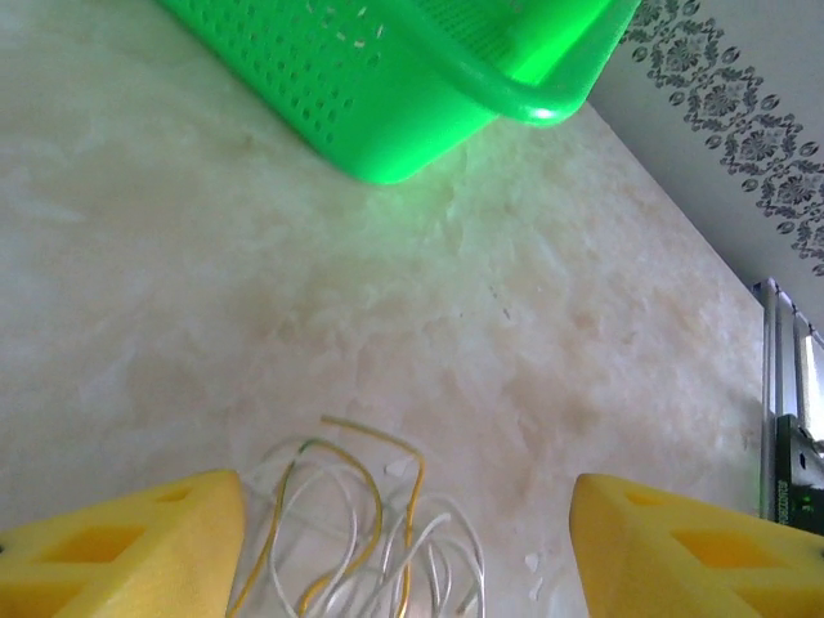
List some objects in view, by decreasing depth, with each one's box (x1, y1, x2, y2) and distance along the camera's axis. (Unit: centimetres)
1. green plastic basket: [160, 0, 640, 183]; 19.0 cm
2. yellow and white wire: [228, 417, 485, 618]; 17.1 cm

